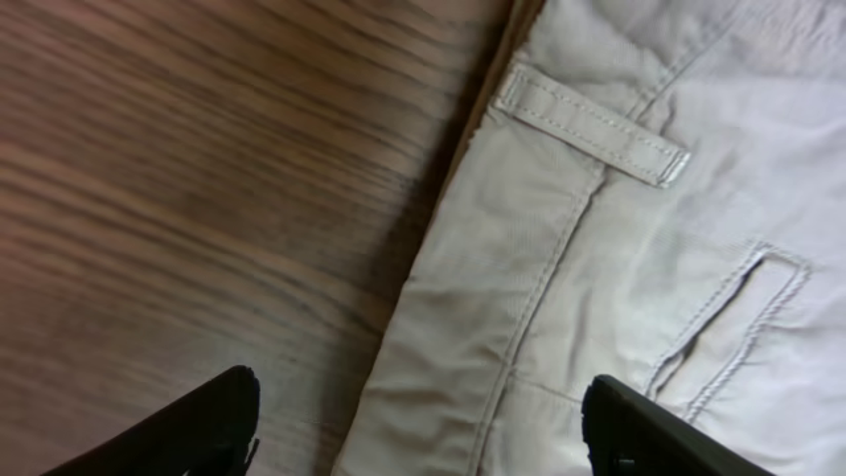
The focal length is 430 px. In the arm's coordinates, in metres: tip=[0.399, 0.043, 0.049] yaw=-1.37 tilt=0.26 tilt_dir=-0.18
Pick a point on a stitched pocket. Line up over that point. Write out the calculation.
Stitched pocket: pixel (697, 370)
Going straight down, the gripper lands at: (408, 311)
Offset right in the picture: about 0.102 m
Offset up in the picture: about -0.023 m
Picture right, in the arm's axes = (cos(yaw), sin(yaw)) = (cos(-1.37), sin(-1.37)) = (0.199, -0.980)
Picture up, in the arm's axes = (-sin(yaw), cos(yaw)) = (0.980, 0.199)
Move = offset right * picture right + offset up * picture up = 0.102 * (0.199, -0.980) + (-0.023) * (0.980, 0.199) = (-0.002, -0.105) m
Target = tip + move = (0.399, 0.043) + (-0.002, -0.105) = (0.397, -0.062) m
Distance to move = sqrt((-0.002)^2 + (-0.105)^2) = 0.105 m
Lined up already (within 0.02 m)? 0.105 >= 0.02, so no
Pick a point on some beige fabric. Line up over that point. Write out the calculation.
Beige fabric: pixel (627, 262)
Going straight down, the gripper lands at: (408, 311)
Offset right in the picture: about 0.073 m
Offset up in the picture: about 0.017 m
Picture right, in the arm's axes = (cos(yaw), sin(yaw)) = (cos(-1.37), sin(-1.37)) = (0.199, -0.980)
Picture up, in the arm's axes = (-sin(yaw), cos(yaw)) = (0.980, 0.199)
Move = offset right * picture right + offset up * picture up = 0.073 * (0.199, -0.980) + 0.017 * (0.980, 0.199) = (0.031, -0.068) m
Target = tip + move = (0.399, 0.043) + (0.031, -0.068) = (0.430, -0.025) m
Distance to move = sqrt(0.031^2 + (-0.068)^2) = 0.075 m
Lined up already (within 0.02 m)? 0.075 >= 0.02, so no
